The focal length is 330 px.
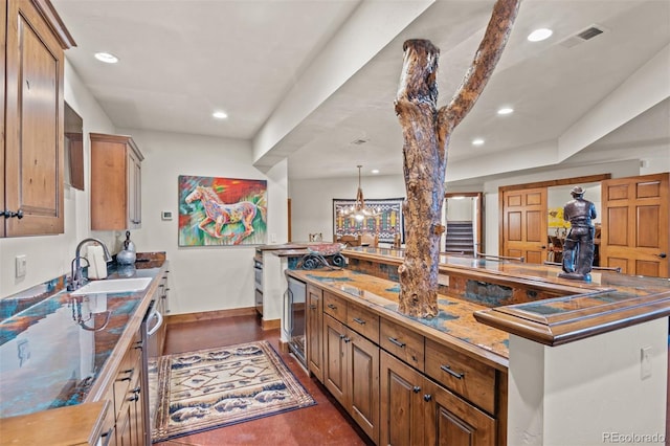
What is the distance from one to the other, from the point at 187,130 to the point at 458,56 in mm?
3645

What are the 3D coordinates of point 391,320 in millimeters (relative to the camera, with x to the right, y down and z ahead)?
(294, 513, 1754)

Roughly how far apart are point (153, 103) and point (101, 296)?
2.39m

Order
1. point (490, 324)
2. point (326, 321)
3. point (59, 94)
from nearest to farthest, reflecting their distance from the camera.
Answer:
point (490, 324), point (59, 94), point (326, 321)

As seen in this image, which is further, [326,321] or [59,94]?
[326,321]

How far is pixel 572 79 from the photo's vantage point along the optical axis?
302 centimetres

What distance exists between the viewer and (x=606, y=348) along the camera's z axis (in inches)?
45.0

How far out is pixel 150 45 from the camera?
8.09 ft

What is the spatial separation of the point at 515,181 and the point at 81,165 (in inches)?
263

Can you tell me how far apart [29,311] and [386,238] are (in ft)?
26.0

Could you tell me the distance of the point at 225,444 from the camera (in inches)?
83.4

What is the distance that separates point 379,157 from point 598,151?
10.9ft

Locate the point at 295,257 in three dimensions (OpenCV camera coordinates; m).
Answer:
(-0.42, 0.36, 3.59)

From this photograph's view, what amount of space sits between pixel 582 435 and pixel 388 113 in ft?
11.0

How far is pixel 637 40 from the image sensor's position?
7.84 feet

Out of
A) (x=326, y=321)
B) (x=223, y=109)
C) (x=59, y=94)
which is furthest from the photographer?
(x=223, y=109)

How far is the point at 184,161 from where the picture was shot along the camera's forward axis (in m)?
4.80

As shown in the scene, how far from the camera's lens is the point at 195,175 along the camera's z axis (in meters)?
4.85

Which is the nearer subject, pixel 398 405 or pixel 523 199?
pixel 398 405

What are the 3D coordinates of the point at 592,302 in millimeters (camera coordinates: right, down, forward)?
(927, 285, 1206)

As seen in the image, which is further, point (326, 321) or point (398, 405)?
point (326, 321)

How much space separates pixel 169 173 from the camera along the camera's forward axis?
15.5 feet

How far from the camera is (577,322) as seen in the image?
99 centimetres
